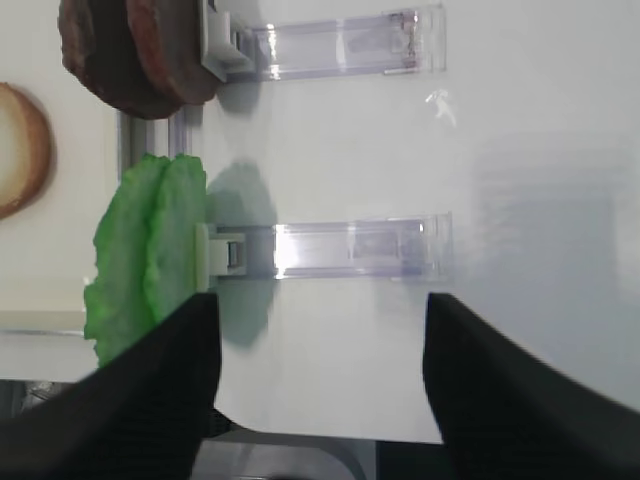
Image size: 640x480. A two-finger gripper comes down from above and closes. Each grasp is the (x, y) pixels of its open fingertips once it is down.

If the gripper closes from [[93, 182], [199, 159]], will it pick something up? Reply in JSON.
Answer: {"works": true}

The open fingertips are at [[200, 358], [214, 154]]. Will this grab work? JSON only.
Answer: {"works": false, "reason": "misses"}

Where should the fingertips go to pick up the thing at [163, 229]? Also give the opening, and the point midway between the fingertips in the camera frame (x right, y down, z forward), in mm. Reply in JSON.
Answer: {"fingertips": [[134, 153], [139, 353]], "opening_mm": 90, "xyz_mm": [-84, 13, 221]}

